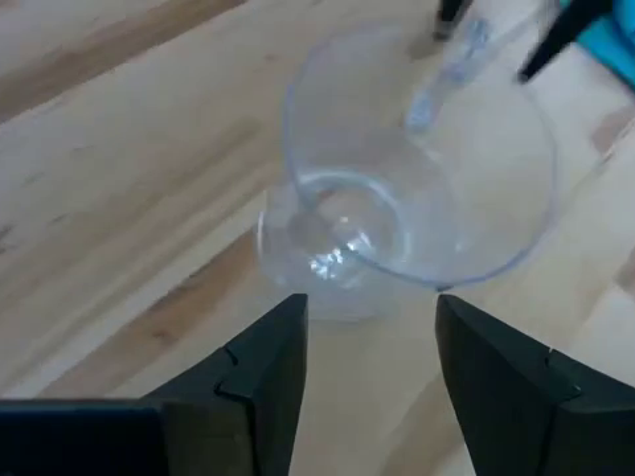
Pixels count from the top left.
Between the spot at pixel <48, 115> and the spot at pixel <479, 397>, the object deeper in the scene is the spot at pixel <48, 115>.
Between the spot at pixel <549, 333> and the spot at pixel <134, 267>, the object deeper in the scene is the spot at pixel <549, 333>.
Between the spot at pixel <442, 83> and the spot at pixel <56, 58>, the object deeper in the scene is the spot at pixel <442, 83>.
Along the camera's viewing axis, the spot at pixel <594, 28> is 26 centimetres out.
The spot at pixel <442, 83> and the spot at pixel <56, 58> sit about 18 centimetres from each other.
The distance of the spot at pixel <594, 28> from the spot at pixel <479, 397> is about 29 centimetres.
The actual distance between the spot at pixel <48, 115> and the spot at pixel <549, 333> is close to 24 centimetres.
